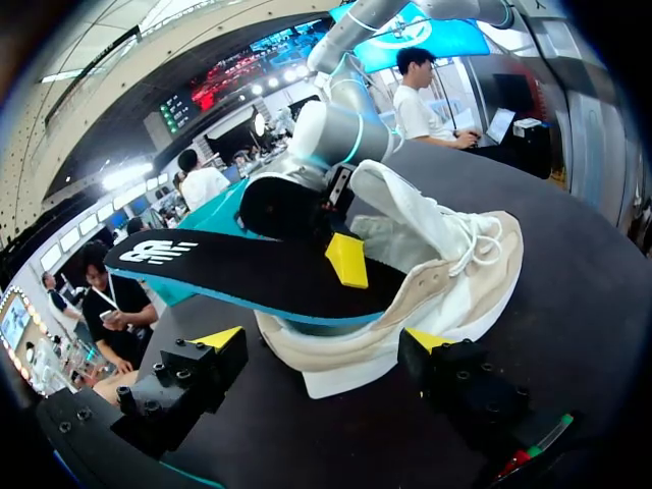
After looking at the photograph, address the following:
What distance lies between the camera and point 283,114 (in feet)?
8.662

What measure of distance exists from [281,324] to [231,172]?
232.9 cm

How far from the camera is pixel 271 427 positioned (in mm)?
160

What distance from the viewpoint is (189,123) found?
448.6 centimetres

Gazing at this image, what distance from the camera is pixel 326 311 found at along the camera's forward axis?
0.113 m

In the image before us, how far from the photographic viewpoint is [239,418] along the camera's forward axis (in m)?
0.176

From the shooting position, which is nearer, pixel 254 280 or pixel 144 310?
pixel 254 280

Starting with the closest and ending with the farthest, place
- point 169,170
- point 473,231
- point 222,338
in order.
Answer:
point 222,338 < point 473,231 < point 169,170

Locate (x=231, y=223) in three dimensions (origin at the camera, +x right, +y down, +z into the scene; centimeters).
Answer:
(-20.6, -5.8, 45.1)

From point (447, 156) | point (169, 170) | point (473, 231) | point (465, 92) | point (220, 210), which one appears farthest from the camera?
point (169, 170)

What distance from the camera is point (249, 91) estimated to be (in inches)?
177.44

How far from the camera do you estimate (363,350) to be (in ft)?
0.448

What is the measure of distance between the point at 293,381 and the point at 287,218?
0.578ft

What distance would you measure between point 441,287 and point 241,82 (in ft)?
21.827

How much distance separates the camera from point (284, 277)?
12.3cm

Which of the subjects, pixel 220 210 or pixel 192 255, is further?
pixel 220 210

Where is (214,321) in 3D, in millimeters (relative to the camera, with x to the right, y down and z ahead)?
(-201, 132, 344)

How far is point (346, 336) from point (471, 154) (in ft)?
1.954

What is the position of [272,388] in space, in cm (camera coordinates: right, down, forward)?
(-5.8, 15.6, 20.1)

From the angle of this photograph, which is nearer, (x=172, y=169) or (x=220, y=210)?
(x=220, y=210)

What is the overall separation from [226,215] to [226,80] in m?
6.358

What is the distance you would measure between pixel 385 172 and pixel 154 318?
54.88 inches

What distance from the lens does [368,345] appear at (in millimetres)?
134
